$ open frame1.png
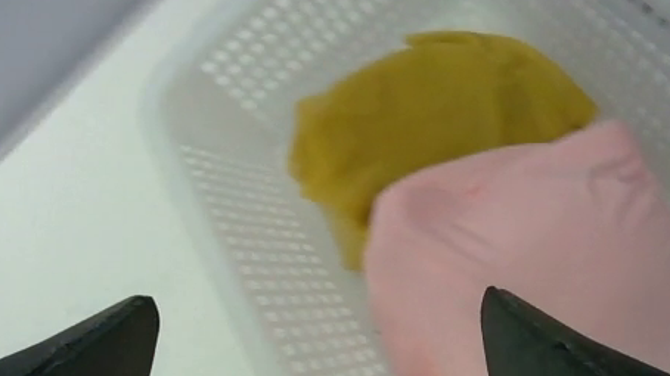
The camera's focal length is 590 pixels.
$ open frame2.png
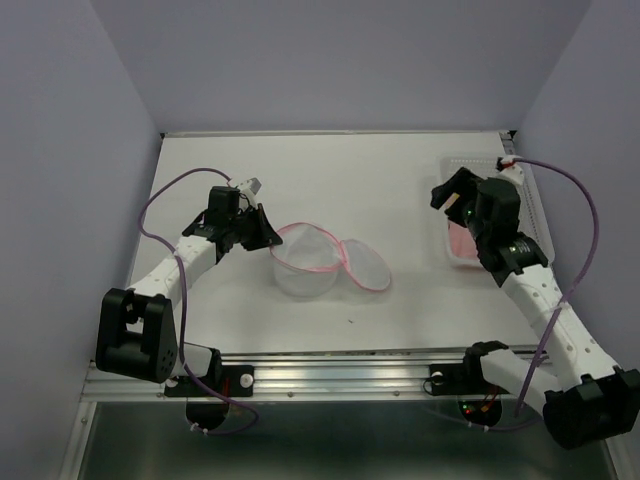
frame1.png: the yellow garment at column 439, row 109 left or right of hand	Right
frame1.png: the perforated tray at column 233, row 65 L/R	Left
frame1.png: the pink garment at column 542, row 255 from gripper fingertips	149 mm
